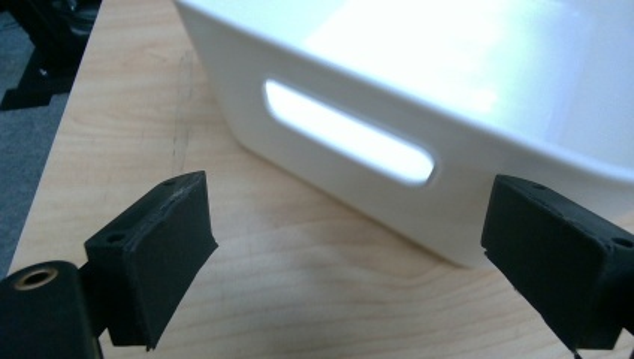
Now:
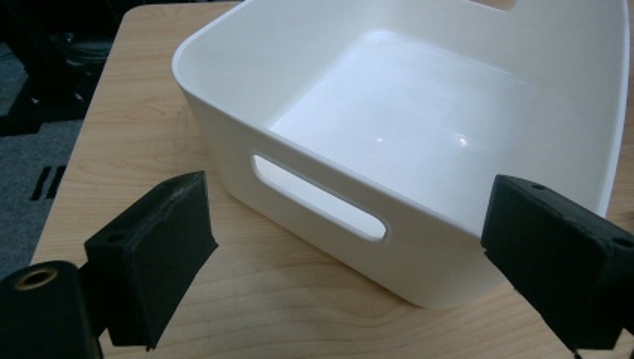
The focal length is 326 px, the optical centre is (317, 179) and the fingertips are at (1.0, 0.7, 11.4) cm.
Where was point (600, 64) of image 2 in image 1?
out of view
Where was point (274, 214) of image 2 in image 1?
[291, 163]
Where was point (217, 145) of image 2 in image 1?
[223, 80]
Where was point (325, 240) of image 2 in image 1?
[351, 190]
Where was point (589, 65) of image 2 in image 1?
out of view
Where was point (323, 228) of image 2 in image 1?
[350, 174]
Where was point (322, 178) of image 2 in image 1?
[354, 101]
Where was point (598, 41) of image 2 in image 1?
out of view
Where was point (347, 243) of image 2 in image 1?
[379, 191]
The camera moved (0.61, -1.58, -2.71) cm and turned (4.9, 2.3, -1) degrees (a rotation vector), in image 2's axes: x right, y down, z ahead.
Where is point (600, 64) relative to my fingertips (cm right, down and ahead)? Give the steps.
In image 1: out of view, so can't triangulate
Depth by eye ≈ 22.3 cm
Right of the camera ≈ 19.6 cm
Down from the camera ≈ -8.0 cm
Offset = (right, down, depth) - fingertips = (19.6, -8.0, 22.3) - (1.0, 0.7, 11.4) = (18.6, -8.7, 10.9) cm
Between the fingers? no
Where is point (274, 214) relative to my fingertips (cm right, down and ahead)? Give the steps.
In image 1: (291, 163)
Lens distortion: small
Without the rotation = (291, 163) rotated by (-4.9, -2.3, 1) degrees = (278, 190)
Shift in y = 190 - 214 = -24 px
Pixels from centre = 190 - 179 = 11 px
Depth = (focal length × move down - pixels from centre × move ahead) / shift = (326 × (-1.58) - 11 × (-2.71)) / (-24) = (-515.08 - (-29.81)) / (-24) = -485.27 / (-24) = 20.2 cm
Right of the camera = (x - centre x) × depth / focal length = (274 - 317) × 20.2 / 326 = -2.7 cm
Down from the camera = (y - centre y) × depth / focal length = (214 - 179) × 20.2 / 326 = 2.2 cm
Offset = (right, down, depth) - fingertips = (-2.7, 2.2, 20.2) - (1.0, 0.7, 11.4) = (-3.7, 1.5, 8.8) cm
Between the fingers? no
